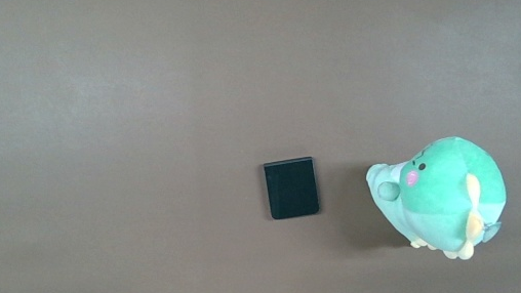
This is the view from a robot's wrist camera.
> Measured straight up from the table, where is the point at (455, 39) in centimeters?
0 centimeters
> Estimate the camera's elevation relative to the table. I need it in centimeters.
59 centimeters
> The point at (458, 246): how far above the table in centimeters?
17 centimeters
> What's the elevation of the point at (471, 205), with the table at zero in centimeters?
19 centimeters
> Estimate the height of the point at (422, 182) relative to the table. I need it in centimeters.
16 centimeters
